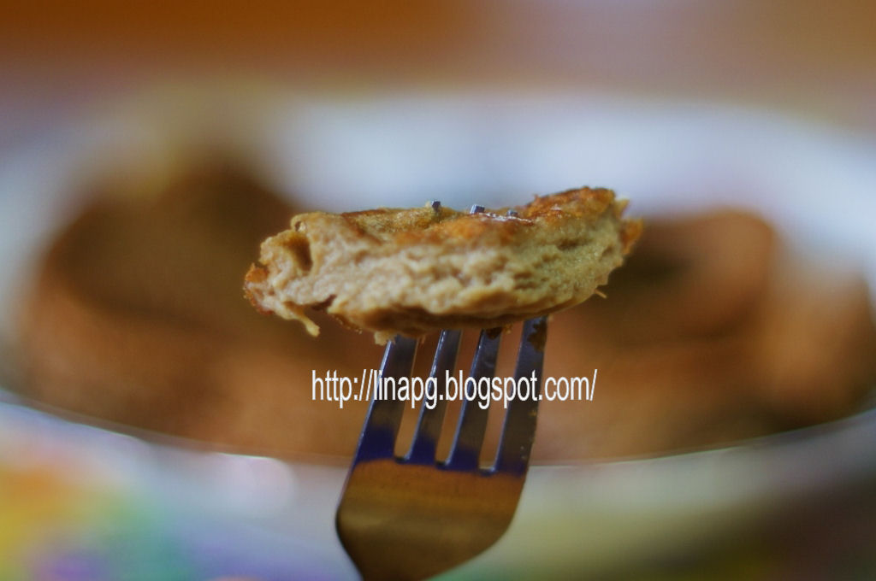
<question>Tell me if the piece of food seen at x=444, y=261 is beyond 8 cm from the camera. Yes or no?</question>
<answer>yes</answer>
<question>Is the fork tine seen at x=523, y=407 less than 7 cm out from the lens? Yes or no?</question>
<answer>no</answer>
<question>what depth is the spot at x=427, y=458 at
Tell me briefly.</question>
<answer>Somewhere near 12.5 cm.</answer>
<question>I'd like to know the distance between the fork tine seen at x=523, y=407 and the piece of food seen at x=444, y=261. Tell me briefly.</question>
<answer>It comes to 2.6 cm.</answer>
